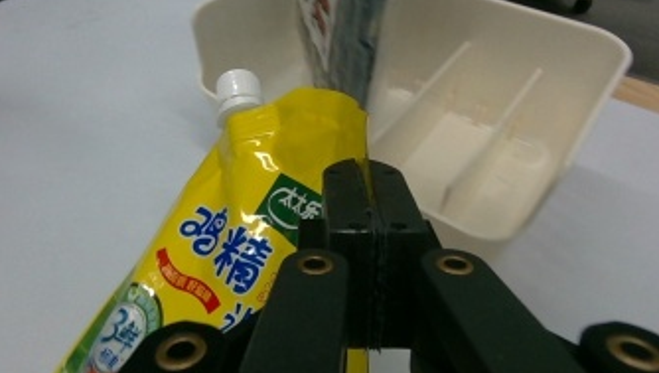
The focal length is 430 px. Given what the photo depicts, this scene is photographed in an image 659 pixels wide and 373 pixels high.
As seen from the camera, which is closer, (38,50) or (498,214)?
(498,214)

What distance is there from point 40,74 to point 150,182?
0.623ft

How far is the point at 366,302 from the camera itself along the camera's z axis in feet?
0.267

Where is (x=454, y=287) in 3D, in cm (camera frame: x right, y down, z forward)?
(1.9, 1.5, 6.6)

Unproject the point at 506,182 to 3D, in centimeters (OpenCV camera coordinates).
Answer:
(11.6, -0.3, 28.4)

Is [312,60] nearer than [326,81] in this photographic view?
No

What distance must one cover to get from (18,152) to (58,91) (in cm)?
7.4

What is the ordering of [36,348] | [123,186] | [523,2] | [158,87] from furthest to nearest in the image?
[523,2] → [158,87] → [123,186] → [36,348]

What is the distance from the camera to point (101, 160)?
0.999 ft

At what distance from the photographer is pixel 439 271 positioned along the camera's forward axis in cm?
7.0

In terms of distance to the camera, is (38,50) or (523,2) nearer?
(38,50)

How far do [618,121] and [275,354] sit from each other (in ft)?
1.184

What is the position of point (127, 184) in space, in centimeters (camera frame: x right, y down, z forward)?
(-13.8, -0.1, 29.0)

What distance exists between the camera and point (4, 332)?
224mm

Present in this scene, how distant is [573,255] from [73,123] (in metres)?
0.363

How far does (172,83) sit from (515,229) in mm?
293

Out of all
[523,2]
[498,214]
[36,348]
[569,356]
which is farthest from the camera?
[523,2]

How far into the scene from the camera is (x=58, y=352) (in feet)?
0.714

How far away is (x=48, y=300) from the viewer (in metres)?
0.236

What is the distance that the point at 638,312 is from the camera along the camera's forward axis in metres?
0.230

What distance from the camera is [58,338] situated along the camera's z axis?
8.74 inches

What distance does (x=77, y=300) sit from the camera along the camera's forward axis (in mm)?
236
